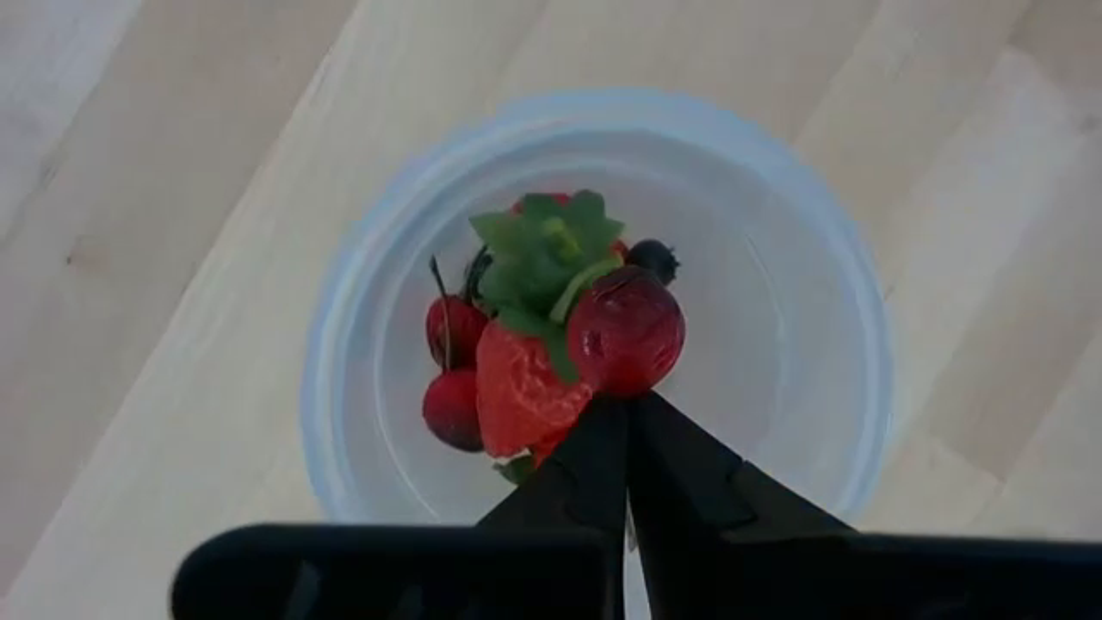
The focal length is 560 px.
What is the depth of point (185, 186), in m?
0.173
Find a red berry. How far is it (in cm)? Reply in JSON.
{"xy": [625, 326], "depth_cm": 10.3}
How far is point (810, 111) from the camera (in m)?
0.205
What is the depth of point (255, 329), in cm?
17.9
